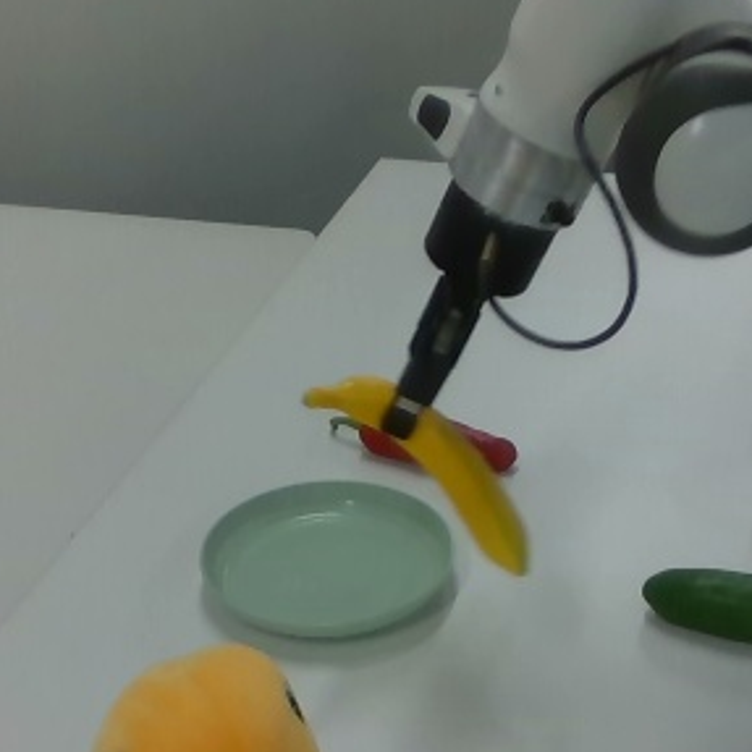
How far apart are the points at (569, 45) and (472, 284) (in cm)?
16.0
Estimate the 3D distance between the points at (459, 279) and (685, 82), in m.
0.20
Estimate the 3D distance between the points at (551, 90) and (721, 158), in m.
0.13
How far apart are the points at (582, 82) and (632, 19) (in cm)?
4.3
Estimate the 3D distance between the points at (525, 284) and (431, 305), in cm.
6.2
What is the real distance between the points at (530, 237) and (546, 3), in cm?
14.2
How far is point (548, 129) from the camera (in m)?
0.93
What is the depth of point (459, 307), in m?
1.02
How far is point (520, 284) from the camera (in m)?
1.01
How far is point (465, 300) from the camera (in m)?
1.01
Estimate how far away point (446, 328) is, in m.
1.01
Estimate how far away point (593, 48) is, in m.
0.90
